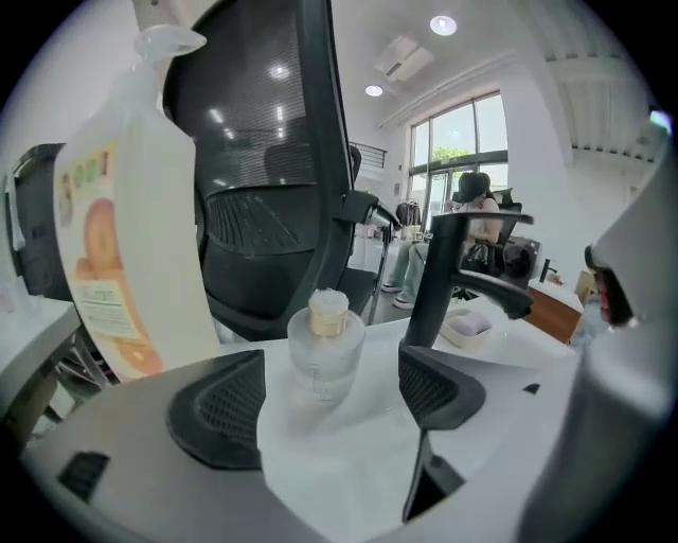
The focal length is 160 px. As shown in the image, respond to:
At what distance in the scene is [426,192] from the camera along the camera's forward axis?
411.6 centimetres

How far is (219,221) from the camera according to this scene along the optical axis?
275mm

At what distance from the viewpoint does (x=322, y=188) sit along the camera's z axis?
18.0cm

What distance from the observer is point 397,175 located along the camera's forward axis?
482.4cm

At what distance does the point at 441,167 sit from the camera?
3.454 metres

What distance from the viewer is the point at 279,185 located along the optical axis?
203mm

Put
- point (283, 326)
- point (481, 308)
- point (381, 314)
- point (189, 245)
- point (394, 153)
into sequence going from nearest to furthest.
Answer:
point (189, 245), point (283, 326), point (481, 308), point (381, 314), point (394, 153)

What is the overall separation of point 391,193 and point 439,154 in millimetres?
2052

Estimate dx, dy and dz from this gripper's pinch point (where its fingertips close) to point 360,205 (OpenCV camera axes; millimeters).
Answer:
(20, -130, 64)

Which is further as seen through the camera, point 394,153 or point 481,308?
point 394,153

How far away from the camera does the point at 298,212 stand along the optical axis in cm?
21.4

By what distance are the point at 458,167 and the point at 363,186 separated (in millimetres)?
3499

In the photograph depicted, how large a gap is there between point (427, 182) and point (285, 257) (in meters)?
5.386

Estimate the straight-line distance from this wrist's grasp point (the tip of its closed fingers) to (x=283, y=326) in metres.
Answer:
0.142

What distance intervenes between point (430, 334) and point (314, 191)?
0.745ft

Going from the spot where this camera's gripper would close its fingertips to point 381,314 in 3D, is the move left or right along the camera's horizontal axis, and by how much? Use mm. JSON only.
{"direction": "right", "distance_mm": 336}

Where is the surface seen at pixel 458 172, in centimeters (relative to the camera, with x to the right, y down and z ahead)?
(312.2, -256.6, 312.2)

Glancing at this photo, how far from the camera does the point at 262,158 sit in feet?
0.629

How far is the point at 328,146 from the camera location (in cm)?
15.3

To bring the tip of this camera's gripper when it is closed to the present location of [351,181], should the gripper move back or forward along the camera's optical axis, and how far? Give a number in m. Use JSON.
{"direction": "forward", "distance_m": 0.065}

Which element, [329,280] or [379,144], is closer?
[329,280]

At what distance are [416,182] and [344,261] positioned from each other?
5.708 metres

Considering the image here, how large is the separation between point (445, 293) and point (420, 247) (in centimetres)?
110.4

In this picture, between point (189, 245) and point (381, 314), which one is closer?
point (189, 245)

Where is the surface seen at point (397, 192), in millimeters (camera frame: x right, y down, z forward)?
(2106, -2741, 4966)

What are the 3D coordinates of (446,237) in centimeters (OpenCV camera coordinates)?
(11.3, -3.6, 14.4)

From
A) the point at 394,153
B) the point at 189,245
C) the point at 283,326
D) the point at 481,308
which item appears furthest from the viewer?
the point at 394,153
